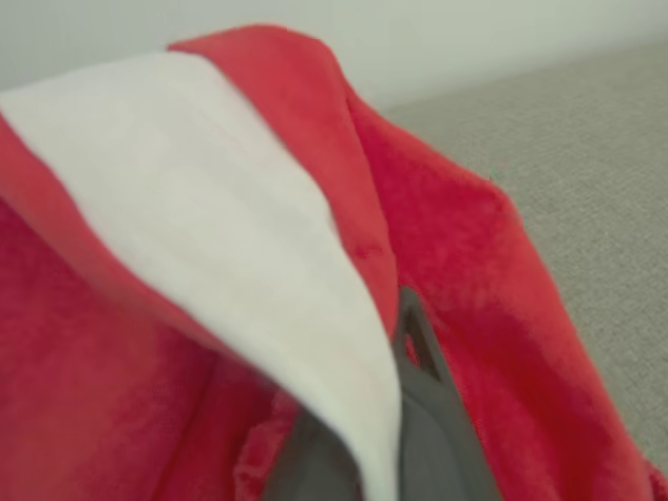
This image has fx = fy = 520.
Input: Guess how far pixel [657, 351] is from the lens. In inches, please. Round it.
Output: 7 inches
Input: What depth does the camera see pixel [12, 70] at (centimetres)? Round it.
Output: 28 centimetres
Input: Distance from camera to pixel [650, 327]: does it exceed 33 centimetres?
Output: no
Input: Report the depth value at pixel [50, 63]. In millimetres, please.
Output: 286 millimetres
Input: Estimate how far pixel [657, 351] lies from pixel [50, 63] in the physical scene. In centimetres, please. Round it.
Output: 31 centimetres
